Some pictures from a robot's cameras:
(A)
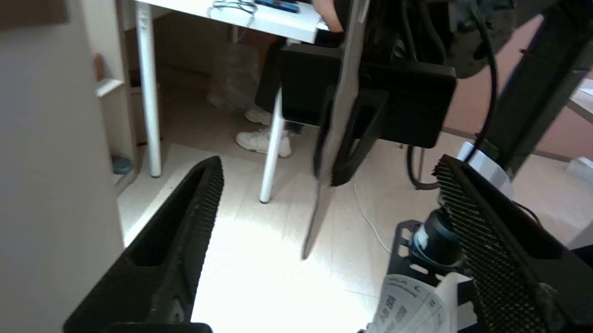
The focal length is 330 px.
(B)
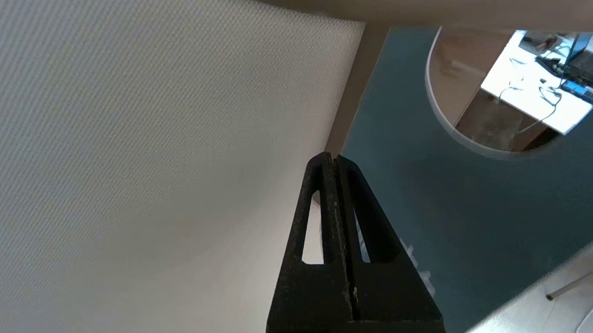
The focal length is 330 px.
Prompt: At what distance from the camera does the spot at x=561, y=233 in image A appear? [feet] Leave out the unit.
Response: 5.4

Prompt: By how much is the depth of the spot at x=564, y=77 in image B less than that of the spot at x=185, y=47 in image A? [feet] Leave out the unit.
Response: 4.3

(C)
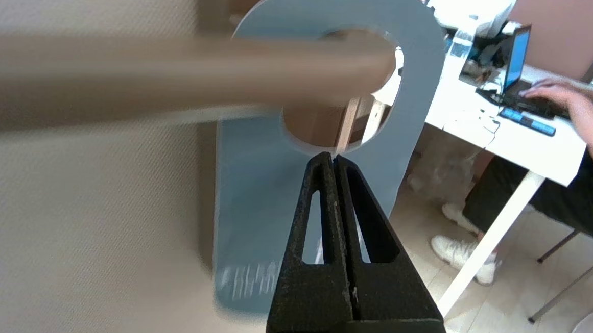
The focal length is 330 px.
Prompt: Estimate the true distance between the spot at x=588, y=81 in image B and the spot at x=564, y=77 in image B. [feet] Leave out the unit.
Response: 0.2

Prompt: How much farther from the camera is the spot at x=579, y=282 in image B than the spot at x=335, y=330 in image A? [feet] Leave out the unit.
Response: 0.6

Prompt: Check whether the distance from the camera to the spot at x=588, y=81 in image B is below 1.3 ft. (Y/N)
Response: N

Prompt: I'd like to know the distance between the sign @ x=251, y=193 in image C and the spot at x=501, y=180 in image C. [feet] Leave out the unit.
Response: 3.7

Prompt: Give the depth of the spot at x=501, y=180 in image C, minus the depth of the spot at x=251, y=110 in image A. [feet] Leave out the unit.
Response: -2.7

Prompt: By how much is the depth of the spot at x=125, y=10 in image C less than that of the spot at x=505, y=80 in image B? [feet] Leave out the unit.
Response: 2.3

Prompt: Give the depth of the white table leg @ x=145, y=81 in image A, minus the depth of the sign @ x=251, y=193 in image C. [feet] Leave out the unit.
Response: 3.4

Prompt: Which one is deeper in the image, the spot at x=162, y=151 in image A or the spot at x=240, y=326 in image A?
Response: spot at x=162, y=151 in image A

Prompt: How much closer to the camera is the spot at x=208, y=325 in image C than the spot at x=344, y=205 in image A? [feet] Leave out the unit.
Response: 4.1

